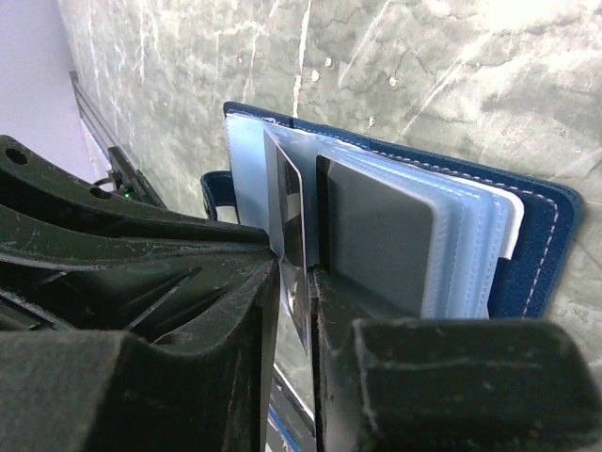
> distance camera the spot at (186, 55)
0.213 m.
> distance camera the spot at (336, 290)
0.108 m.
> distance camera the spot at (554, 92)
0.077 m.
